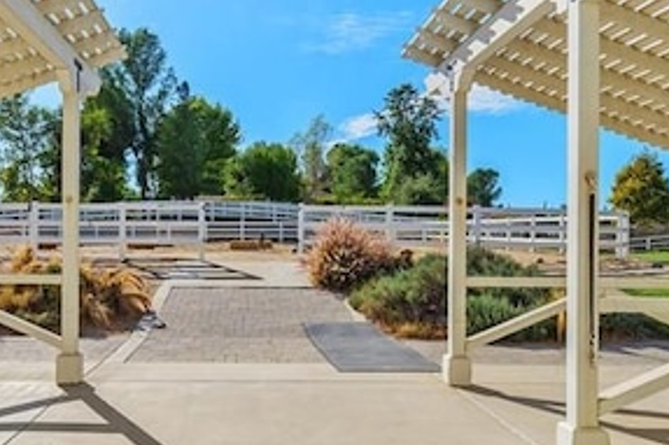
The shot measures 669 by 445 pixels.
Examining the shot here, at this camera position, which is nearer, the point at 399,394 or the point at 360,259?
the point at 399,394

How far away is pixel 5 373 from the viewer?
620cm

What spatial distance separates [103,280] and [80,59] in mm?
4421

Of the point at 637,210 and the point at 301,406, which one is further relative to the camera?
the point at 637,210

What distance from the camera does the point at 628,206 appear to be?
28570 mm

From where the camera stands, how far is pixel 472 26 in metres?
5.95

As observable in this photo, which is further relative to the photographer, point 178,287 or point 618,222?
point 618,222

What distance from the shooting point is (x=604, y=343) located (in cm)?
938

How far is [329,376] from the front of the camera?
6484 millimetres

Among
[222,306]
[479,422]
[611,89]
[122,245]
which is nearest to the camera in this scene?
[479,422]

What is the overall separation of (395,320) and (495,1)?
209 inches

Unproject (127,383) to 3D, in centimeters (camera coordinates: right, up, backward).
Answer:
(-200, -153, -596)

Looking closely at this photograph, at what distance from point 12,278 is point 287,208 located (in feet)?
47.7

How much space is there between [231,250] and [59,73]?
12059mm

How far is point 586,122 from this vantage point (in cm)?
412

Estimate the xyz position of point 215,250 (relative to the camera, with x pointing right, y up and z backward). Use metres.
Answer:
(-3.34, -0.75, -17.37)

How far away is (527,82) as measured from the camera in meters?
6.84

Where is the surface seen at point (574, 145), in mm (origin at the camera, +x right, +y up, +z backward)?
(1426, 475, -4154)

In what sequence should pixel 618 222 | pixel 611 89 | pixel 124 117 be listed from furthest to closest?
pixel 124 117 > pixel 618 222 > pixel 611 89

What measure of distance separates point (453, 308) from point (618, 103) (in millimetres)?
2637

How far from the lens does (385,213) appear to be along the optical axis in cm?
1719

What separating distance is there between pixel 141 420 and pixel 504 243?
46.7 feet

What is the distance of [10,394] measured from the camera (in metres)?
5.43
